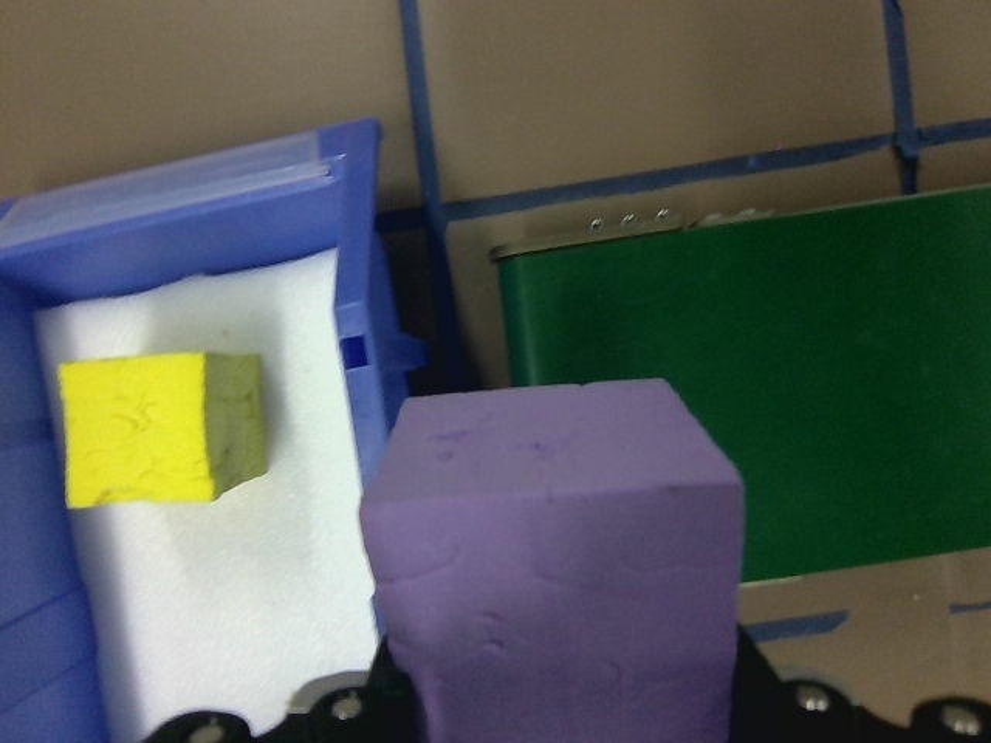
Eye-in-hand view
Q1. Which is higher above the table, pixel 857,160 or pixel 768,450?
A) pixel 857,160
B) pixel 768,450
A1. B

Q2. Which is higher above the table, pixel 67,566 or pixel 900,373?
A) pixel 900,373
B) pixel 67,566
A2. A

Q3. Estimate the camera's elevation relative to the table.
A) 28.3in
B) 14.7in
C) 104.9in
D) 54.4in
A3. B

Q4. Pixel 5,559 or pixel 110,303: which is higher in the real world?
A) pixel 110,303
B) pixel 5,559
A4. B

